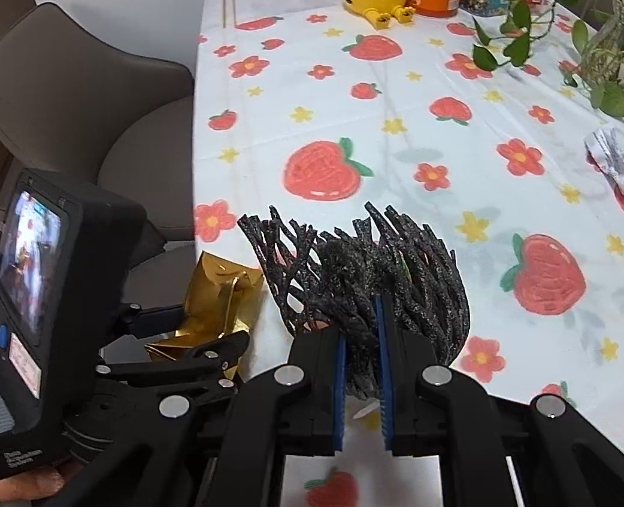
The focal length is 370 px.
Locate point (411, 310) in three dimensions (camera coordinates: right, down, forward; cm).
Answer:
(3.5, 2.1, 12.8)

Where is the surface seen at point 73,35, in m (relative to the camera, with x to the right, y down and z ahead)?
(-0.623, -0.511, 0.659)

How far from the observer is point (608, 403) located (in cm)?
20.3

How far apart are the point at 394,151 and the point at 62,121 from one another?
0.753 m

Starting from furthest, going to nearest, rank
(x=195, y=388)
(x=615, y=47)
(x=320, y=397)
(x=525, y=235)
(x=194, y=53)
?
(x=194, y=53) > (x=615, y=47) > (x=525, y=235) > (x=195, y=388) > (x=320, y=397)

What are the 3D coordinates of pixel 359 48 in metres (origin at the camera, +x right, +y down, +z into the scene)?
(0.061, -0.287, 0.458)

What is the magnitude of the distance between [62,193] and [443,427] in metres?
0.132

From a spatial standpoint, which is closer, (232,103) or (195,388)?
(195,388)

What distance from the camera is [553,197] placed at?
30.4 cm

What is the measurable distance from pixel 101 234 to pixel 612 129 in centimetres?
46.6

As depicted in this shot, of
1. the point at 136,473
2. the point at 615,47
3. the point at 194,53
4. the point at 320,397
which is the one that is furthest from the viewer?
the point at 194,53

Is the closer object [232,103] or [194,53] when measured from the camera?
[232,103]

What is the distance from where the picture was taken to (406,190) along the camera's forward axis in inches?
12.78

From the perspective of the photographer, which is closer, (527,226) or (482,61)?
(527,226)

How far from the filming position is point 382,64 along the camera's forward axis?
1.420 ft

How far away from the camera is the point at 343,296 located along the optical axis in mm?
133

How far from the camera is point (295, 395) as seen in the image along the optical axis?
0.079m

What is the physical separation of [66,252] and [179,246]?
0.633 meters

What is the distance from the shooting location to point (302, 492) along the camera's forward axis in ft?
0.693

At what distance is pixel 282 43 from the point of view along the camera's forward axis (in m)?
0.481

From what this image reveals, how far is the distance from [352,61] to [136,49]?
2.340 ft

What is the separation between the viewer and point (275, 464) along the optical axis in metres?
0.061

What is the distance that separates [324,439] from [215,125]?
1.274ft
